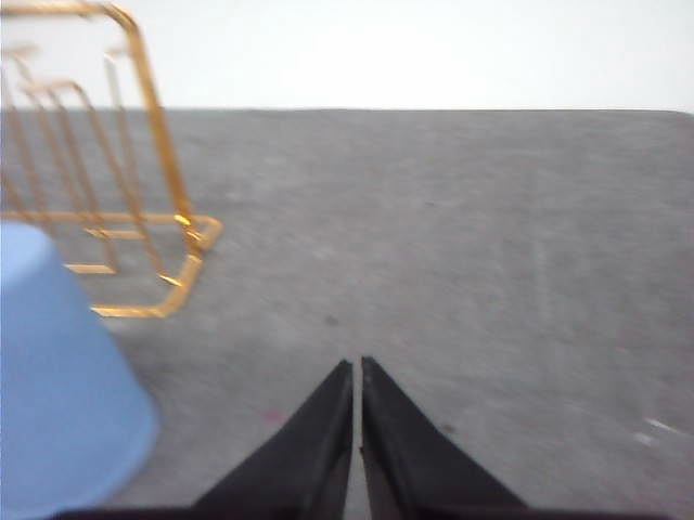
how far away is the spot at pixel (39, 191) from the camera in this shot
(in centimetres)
around 48.7 cm
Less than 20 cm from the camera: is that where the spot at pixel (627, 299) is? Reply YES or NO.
NO
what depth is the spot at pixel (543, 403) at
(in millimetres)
around 258 mm
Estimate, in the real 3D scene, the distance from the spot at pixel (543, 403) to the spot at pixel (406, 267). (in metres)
around 0.142 m
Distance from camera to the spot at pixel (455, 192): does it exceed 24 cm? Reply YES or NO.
YES
